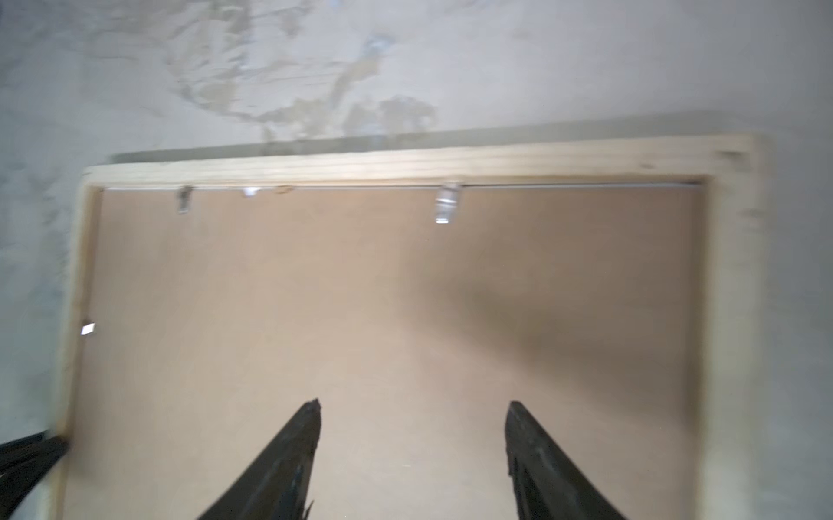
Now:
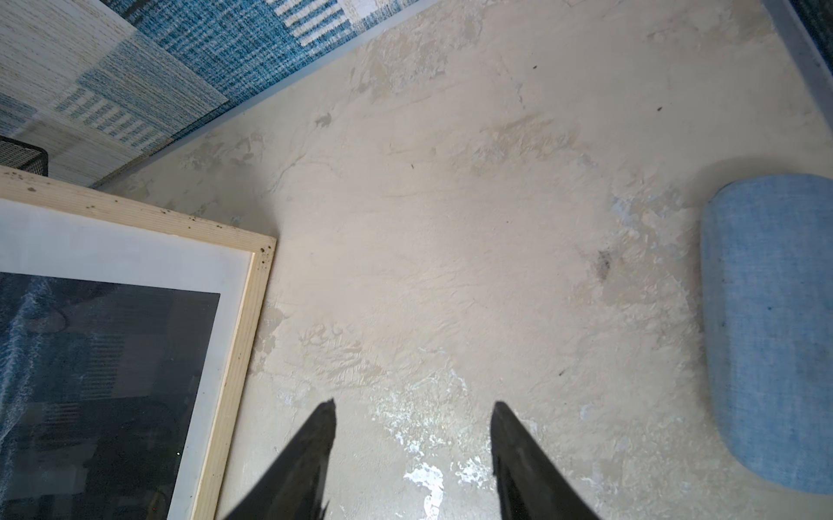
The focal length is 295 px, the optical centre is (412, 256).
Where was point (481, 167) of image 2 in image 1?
out of view
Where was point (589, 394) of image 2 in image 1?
out of view
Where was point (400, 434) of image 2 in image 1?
out of view
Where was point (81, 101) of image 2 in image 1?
out of view
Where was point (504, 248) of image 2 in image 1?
out of view
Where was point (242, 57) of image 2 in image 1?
out of view
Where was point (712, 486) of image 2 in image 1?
out of view
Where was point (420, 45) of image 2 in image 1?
out of view
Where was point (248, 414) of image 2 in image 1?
[331, 417]
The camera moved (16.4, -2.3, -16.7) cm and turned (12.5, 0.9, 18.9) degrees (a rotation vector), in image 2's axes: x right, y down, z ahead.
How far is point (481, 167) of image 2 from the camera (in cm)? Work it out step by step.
Match in image 1: out of view, so can't triangulate
Depth ≈ 26.4 cm
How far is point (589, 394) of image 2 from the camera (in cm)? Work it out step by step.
Match in image 1: out of view, so can't triangulate
Depth ≈ 21.0 cm
